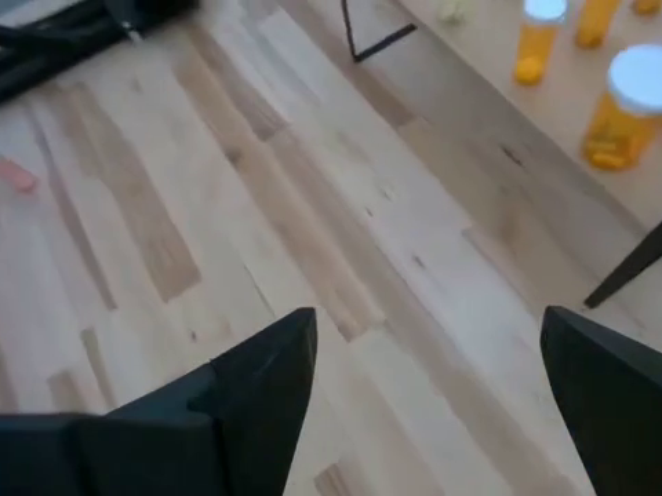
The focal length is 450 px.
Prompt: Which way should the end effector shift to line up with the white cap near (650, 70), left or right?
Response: Right

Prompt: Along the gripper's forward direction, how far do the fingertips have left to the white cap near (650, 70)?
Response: 0.169 m

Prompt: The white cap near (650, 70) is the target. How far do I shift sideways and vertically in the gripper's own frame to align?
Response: Right 0.134 m, up 0.062 m

